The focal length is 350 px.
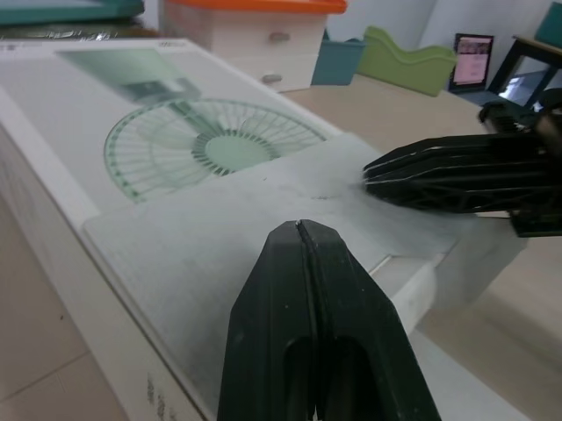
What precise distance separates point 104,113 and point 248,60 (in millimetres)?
261

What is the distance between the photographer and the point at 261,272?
7.3 centimetres

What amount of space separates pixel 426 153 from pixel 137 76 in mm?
165

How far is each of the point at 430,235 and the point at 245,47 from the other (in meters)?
0.315

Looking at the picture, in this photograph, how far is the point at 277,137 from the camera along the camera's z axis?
18.3 cm

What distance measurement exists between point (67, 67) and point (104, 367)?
0.160m

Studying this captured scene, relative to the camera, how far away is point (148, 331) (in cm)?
8.9

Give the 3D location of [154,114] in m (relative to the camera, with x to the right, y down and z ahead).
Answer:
(-0.065, -0.048, 0.173)

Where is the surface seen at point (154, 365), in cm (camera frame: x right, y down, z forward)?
(-3.4, 4.2, 9.2)

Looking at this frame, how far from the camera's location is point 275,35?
1.282 ft

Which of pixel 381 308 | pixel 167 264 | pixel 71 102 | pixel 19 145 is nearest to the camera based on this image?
pixel 381 308

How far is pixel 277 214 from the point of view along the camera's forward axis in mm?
133

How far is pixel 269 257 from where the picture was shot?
75 millimetres

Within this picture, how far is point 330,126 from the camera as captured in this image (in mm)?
207

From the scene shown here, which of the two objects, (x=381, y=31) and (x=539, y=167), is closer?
(x=539, y=167)

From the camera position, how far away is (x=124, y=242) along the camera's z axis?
10.8 cm

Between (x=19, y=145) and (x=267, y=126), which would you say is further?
(x=267, y=126)

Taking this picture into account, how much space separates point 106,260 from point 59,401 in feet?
0.297

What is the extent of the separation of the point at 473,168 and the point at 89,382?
0.626 ft

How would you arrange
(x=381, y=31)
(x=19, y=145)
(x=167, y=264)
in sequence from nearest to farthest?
(x=167, y=264)
(x=19, y=145)
(x=381, y=31)

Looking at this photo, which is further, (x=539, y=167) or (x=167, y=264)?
(x=539, y=167)

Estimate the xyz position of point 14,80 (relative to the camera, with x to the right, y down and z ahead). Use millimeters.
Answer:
(-134, -64, 170)

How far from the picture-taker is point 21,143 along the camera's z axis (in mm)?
136
